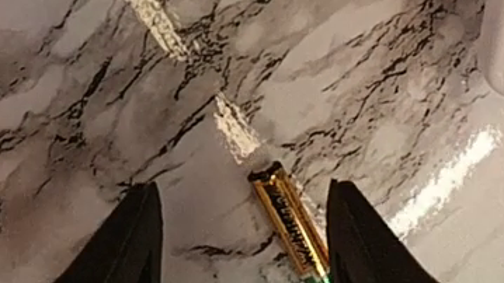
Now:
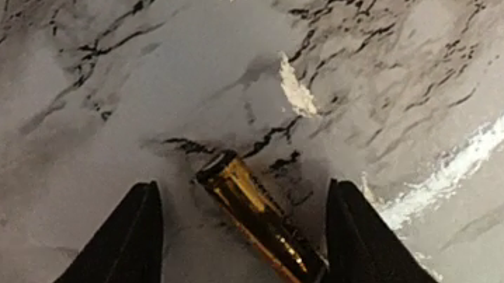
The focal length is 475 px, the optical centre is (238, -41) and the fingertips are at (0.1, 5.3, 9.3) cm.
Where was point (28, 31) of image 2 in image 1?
[71, 172]
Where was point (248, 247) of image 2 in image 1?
out of view
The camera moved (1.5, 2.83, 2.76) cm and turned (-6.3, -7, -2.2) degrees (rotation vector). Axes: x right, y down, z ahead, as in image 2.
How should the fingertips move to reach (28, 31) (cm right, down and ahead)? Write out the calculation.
Same point in image 1: (71, 172)
Lens distortion: significant, but it mostly cancels in the depth
With the camera's turn undone = (71, 172) rotated by (6.3, 7, 2.2) degrees = (133, 101)
Disparity in x = 133 - 28 = 105 px
Pixels from centre = 133 - 238 = -105 px
Depth = (focal length * move right - pixels from centre * move ahead) / disparity = (475 * 1.5 - (-105) * 2.76) / 105 = (712.5 - (-289.8)) / 105 = 1002.3 / 105 = 9.5 cm
Right of the camera: about -4.5 cm
Down from the camera: about 1.6 cm
From the fingertips = (right, down, depth) - fingertips = (-4.5, 1.6, 9.5) - (0.1, 5.3, 9.3) = (-4.6, -3.7, 0.2) cm
Between the fingers? no
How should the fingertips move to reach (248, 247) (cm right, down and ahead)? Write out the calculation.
Same point in image 1: out of view, so can't triangulate
Depth by eye: about 9.4 cm
Right of the camera: about 0.2 cm
Down from the camera: about 6.6 cm
From the fingertips = (right, down, depth) - fingertips = (0.2, 6.6, 9.4) - (0.1, 5.3, 9.3) = (0.1, 1.3, 0.1) cm
Between the fingers? maybe
